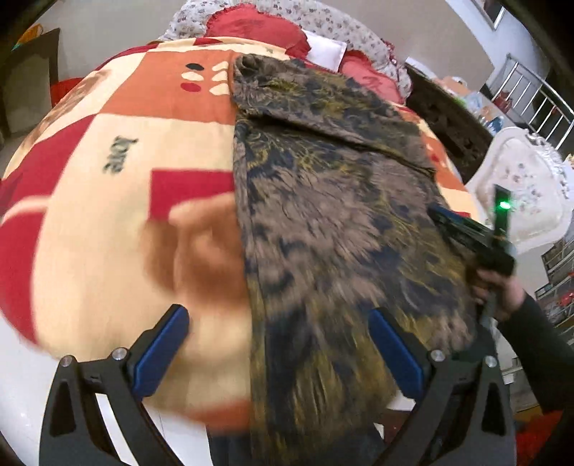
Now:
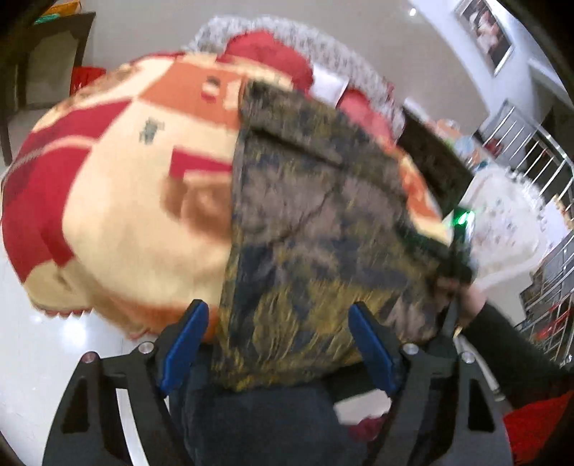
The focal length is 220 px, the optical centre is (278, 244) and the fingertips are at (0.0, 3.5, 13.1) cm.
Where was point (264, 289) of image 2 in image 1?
[301, 359]
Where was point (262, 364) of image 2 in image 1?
[307, 441]
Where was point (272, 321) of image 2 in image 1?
[314, 398]
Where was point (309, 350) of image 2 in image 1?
[356, 412]
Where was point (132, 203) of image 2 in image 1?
[107, 282]
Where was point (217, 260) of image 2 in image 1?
[237, 343]
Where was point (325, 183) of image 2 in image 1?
[350, 175]
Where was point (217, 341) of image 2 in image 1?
[253, 433]
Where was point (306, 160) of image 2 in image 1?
[323, 148]
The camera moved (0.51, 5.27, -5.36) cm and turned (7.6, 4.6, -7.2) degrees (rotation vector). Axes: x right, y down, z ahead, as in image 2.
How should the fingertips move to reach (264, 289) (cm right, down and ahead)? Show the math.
Same point in image 1: (301, 359)
Lens distortion: too large to triangulate
Estimated depth ≈ 16.0 cm
Right of the camera = (x - centre x) * depth / focal length = (264 - 278) * 16.0 / 220 = -1.0 cm
Down from the camera = (y - centre y) * depth / focal length = (289 - 244) * 16.0 / 220 = 3.3 cm
Offset = (right, down, depth) - fingertips = (-1.0, 3.3, 16.0) - (0.0, 3.5, 13.1) = (-1.0, -0.2, 2.9) cm
Is that point where the fingertips would close? no
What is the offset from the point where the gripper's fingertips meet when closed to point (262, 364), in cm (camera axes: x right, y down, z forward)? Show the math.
Same point in image 1: (307, 441)
Lens distortion: too large to triangulate
Estimated depth ≈ 13.1 cm
Right of the camera ≈ -1.0 cm
Down from the camera ≈ 8.0 cm
Offset = (right, down, depth) - fingertips = (-1.0, 8.0, 13.1) - (0.0, 3.5, 13.1) = (-1.0, 4.5, 0.0) cm
Is that point where the fingertips would close? no
